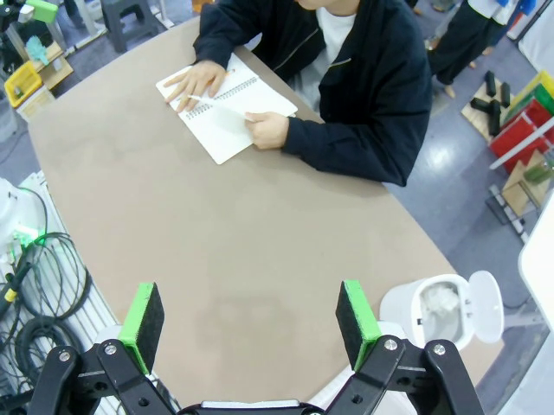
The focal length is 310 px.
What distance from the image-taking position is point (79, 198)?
0.582 meters

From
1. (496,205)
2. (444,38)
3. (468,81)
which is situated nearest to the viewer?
(444,38)

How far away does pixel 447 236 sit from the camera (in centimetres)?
160.9

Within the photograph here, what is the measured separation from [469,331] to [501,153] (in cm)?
190.6

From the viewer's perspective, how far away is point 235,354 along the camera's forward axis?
523mm

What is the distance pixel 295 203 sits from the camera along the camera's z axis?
0.619 metres

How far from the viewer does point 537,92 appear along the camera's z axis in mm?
1586

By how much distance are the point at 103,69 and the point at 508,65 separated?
10.744ft

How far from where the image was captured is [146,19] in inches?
66.63

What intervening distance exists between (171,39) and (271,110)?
37.1 centimetres

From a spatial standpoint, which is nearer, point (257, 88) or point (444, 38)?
point (257, 88)

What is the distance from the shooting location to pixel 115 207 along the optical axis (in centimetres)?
58.5

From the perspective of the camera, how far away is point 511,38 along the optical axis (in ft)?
7.823

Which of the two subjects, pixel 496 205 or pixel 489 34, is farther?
pixel 496 205

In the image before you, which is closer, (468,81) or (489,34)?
(489,34)

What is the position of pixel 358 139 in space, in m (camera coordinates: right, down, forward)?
(0.161, -0.150, 0.598)

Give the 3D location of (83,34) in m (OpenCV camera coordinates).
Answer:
(-1.473, -1.378, 1.786)

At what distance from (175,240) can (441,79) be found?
79.13 inches

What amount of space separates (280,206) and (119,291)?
0.355 meters

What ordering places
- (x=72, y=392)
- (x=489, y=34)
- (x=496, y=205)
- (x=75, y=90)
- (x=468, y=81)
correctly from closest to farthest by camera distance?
(x=72, y=392), (x=75, y=90), (x=489, y=34), (x=496, y=205), (x=468, y=81)

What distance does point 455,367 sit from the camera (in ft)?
0.262

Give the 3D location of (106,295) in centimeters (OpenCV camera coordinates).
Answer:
(-32.7, 15.4, 53.1)

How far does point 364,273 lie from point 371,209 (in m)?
0.134
